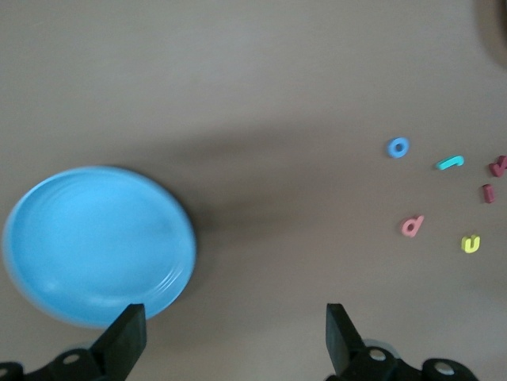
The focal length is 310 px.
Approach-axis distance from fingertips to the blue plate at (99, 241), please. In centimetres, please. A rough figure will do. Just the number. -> 19
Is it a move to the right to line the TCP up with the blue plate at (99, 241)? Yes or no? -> No
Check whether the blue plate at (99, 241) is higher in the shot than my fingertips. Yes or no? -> Yes
